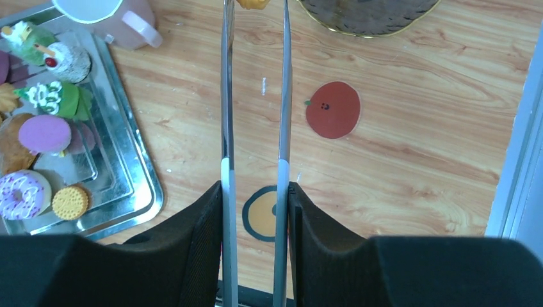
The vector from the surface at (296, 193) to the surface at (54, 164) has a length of 43.6 cm.
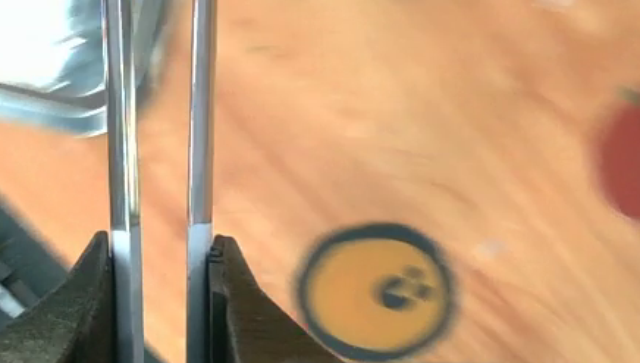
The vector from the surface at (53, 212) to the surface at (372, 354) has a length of 19.8 cm.
